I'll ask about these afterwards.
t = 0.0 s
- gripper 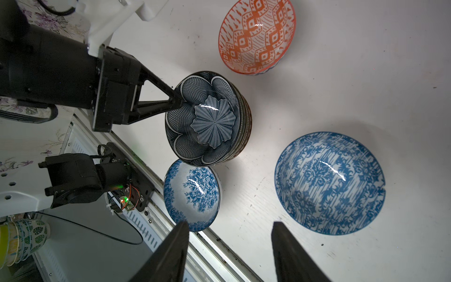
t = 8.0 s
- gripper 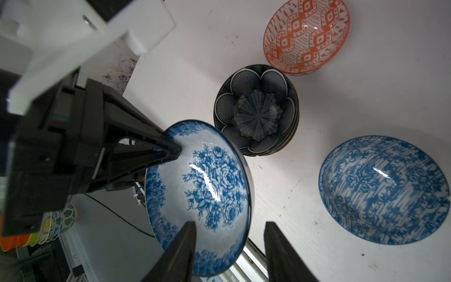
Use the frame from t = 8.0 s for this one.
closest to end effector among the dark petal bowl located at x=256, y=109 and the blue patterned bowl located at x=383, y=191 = the dark petal bowl
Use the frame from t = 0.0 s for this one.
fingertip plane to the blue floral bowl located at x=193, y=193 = 17.7 cm
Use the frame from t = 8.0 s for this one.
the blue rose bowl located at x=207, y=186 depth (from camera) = 17.8 cm
